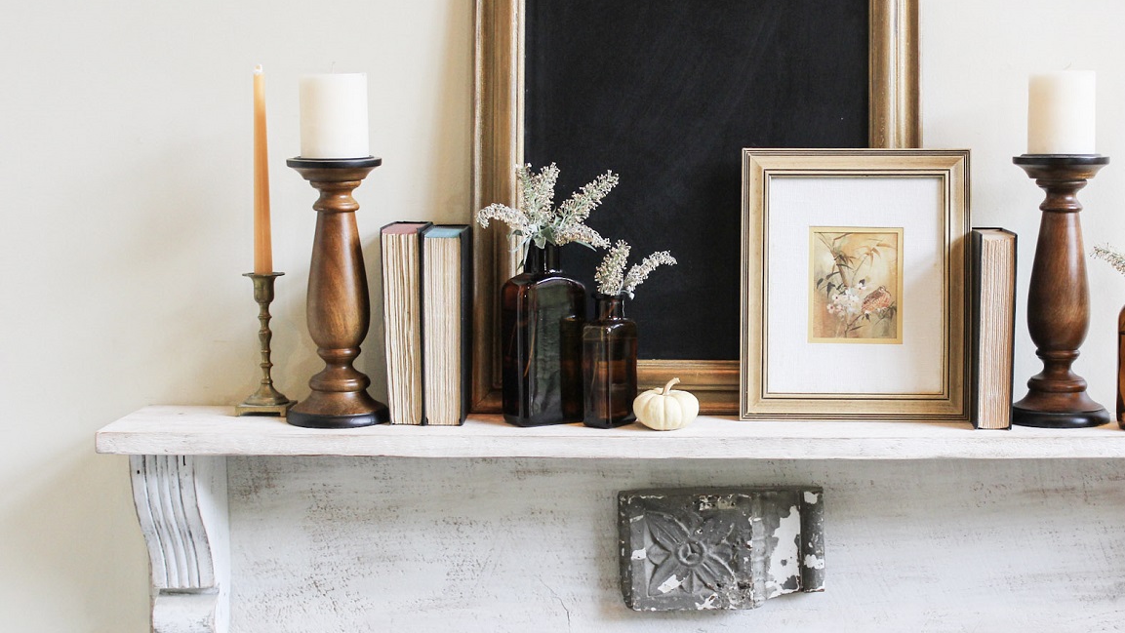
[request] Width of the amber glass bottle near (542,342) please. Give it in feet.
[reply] 0.3 feet
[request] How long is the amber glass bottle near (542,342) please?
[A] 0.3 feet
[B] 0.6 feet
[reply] [B] 0.6 feet
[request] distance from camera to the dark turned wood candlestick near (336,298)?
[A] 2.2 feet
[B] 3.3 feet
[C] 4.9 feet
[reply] [C] 4.9 feet
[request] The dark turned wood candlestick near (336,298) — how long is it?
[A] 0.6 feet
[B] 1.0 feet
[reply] [B] 1.0 feet
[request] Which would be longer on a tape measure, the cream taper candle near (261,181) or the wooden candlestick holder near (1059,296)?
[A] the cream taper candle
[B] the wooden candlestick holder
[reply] [B] the wooden candlestick holder
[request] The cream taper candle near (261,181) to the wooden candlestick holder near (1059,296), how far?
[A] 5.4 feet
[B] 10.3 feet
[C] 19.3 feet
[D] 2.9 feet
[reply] [D] 2.9 feet
